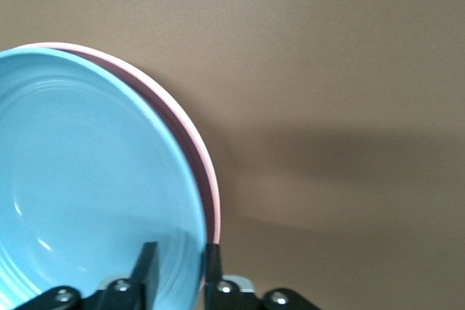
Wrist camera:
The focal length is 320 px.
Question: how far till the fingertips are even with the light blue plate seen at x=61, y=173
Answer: ~5.1 centimeters.

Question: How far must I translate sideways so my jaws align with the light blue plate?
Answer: 8.1 centimeters to the left.

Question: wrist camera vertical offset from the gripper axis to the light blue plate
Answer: 3.6 centimeters up.

